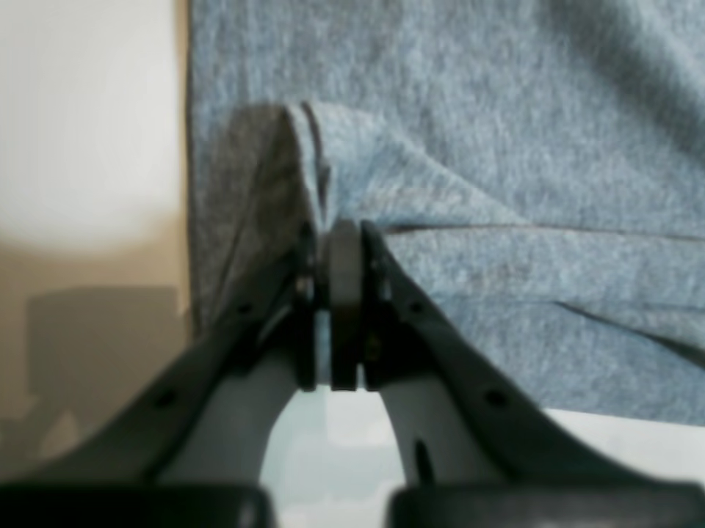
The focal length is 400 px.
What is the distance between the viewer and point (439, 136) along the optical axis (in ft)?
0.490

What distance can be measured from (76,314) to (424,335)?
12.6 centimetres

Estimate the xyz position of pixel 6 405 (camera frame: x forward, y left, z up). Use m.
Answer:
(0.136, 0.124, -0.051)

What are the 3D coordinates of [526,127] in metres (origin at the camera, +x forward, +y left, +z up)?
(0.154, -0.066, 0.052)

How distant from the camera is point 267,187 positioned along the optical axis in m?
0.138

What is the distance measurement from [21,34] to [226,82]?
0.068m

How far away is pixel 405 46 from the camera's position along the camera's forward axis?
5.72 inches

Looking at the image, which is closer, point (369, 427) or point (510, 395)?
point (510, 395)

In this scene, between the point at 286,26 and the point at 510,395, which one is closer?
the point at 510,395

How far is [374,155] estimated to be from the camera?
0.133 metres

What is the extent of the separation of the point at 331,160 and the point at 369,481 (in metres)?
0.122

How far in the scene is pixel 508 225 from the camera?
0.152 m

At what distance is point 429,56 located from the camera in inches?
5.79

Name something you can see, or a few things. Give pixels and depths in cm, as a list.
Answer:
- t-shirt [518,147]: 15.4 cm

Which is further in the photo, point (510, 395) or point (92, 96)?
point (92, 96)

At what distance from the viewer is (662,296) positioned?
156 mm

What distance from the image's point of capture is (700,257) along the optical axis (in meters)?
0.156

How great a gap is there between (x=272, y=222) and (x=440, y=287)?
0.203 ft
